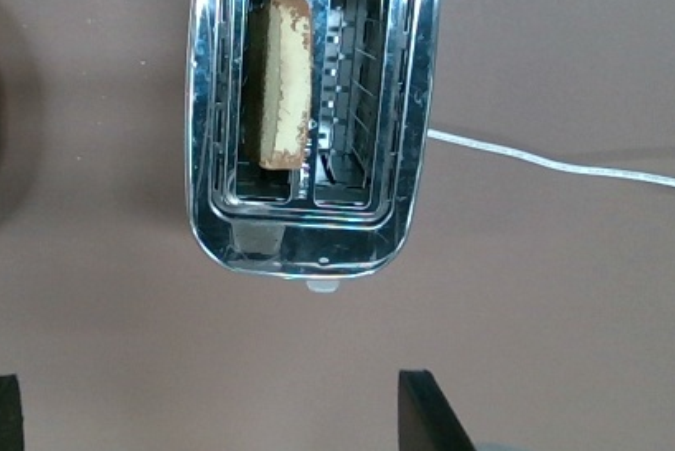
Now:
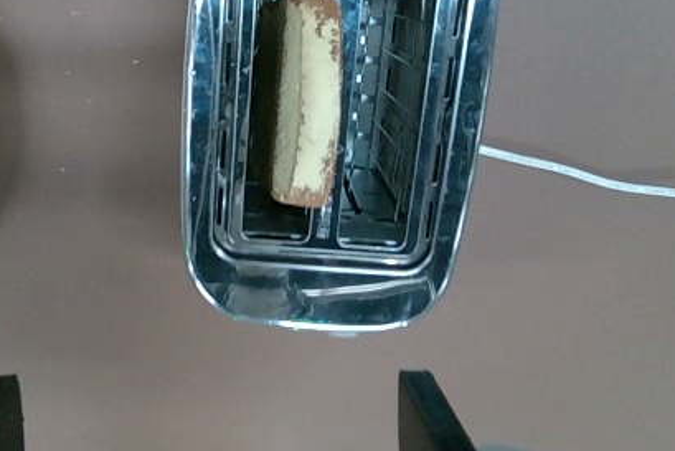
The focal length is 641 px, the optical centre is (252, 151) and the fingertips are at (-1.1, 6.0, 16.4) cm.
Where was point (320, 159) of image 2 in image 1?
[296, 126]
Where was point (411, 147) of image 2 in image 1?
[373, 124]
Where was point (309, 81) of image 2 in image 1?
[286, 65]
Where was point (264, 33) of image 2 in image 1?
[253, 33]
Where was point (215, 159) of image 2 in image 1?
[212, 134]
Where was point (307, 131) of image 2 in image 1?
[285, 104]
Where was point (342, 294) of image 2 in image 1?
[319, 246]
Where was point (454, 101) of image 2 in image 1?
[406, 84]
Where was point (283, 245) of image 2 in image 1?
[269, 205]
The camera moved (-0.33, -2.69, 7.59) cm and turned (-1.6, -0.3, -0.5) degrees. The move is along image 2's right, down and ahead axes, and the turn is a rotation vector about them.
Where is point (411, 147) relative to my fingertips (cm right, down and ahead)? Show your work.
Same point in image 1: (373, 124)
Lens distortion: small
Without the rotation = (373, 124) rotated by (1.6, 0.3, 0.5) degrees = (377, 107)
Parallax in y = 107 − 147 = -40 px
Pixels from centre = 107 − 151 = -44 px
Depth = (focal length × move down − pixels from centre × move ahead) / parallax = (641 × (-2.69) − (-44) × 7.59) / (-40) = (-1724.29 − (-333.96)) / (-40) = -1390.33 / (-40) = 34.8 cm
Right of the camera = (x − centre x) × depth / focal length = (411 − 252) × 34.8 / 641 = 8.6 cm
Down from the camera = (y − centre y) × depth / focal length = (147 − 151) × 34.8 / 641 = -0.2 cm
Offset = (right, down, depth) − fingertips = (8.6, -0.2, 34.8) − (-1.1, 6.0, 16.4) = (9.7, -6.2, 18.4) cm
Between the fingers? no
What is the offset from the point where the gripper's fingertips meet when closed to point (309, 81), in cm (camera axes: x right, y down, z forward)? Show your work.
Same point in image 1: (286, 65)
Lens distortion: small
Without the rotation = (286, 65) rotated by (1.6, 0.3, 0.5) degrees = (290, 47)
Parallax in y = 47 − 81 = -34 px
Pixels from centre = 47 − 151 = -104 px
Depth = (focal length × move down − pixels from centre × move ahead) / parallax = (641 × (-2.69) − (-104) × 7.59) / (-34) = (-1724.29 − (-789.36)) / (-34) = -934.93 / (-34) = 27.5 cm
Right of the camera = (x − centre x) × depth / focal length = (309 − 252) × 27.5 / 641 = 2.4 cm
Down from the camera = (y − centre y) × depth / focal length = (81 − 151) × 27.5 / 641 = -3.0 cm
Offset = (right, down, depth) − fingertips = (2.4, -3.0, 27.5) − (-1.1, 6.0, 16.4) = (3.5, -9.0, 11.1) cm
Between the fingers? no
